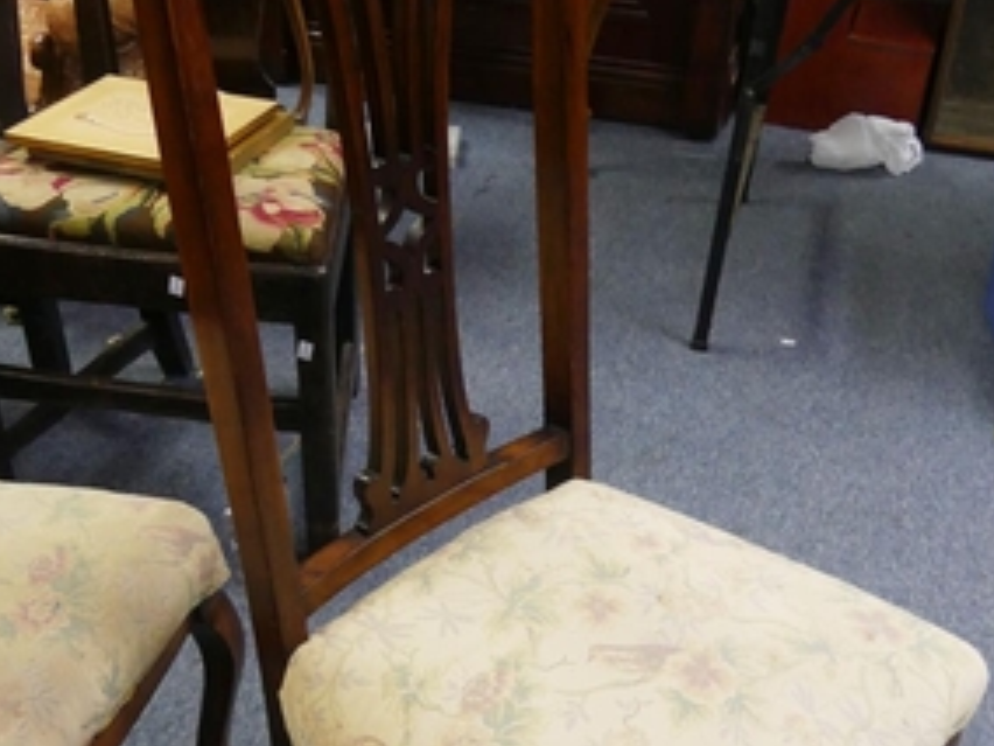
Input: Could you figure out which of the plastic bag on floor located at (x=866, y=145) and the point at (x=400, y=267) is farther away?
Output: the plastic bag on floor located at (x=866, y=145)
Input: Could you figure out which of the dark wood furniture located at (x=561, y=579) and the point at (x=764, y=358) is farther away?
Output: the point at (x=764, y=358)
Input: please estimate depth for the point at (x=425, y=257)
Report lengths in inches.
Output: That's 52.2 in.
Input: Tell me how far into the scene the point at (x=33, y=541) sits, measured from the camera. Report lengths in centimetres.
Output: About 133.2 cm.
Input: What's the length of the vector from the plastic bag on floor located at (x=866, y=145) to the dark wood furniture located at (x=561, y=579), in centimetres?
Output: roughly 178.6 cm
